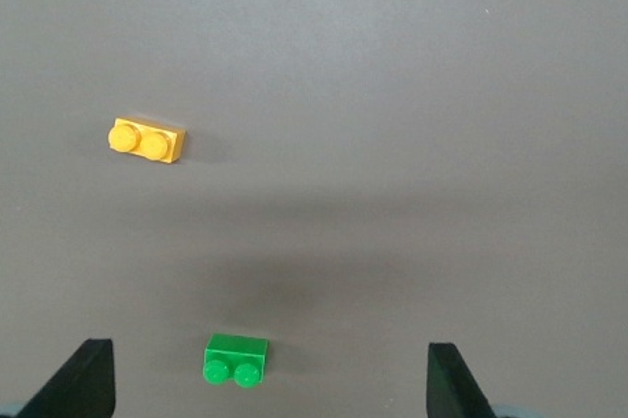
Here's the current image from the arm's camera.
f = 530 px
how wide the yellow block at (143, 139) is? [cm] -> 3.6 cm.
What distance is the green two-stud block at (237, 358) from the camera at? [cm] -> 54.6 cm.
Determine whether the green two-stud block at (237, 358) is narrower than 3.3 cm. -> No.
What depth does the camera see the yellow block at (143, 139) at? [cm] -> 51.4 cm.
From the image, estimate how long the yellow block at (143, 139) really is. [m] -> 0.069 m.
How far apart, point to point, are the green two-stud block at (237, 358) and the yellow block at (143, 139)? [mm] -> 244 mm.
